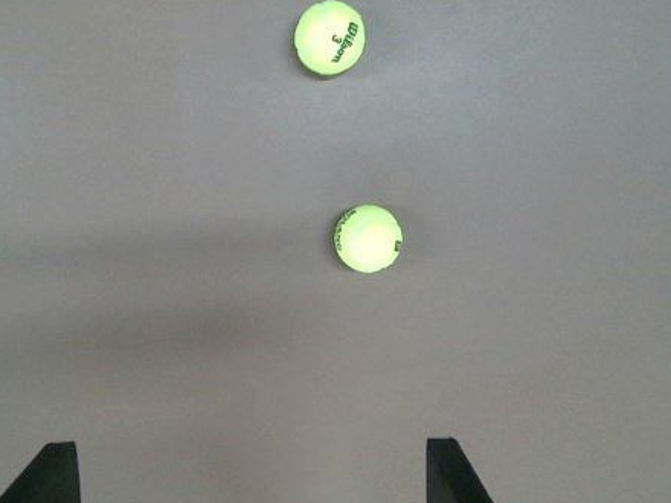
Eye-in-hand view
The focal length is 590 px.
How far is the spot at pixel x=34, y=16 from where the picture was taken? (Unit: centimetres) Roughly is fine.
Roughly 57cm from the viewpoint.
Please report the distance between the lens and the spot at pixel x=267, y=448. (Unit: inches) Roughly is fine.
Somewhere near 27in.
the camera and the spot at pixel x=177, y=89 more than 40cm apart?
Yes.
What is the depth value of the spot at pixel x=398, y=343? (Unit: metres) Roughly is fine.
About 0.67m.
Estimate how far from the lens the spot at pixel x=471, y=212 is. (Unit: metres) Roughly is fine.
0.64m, roughly.
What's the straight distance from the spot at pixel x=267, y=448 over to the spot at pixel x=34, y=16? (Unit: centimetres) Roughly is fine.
Estimated: 53cm.
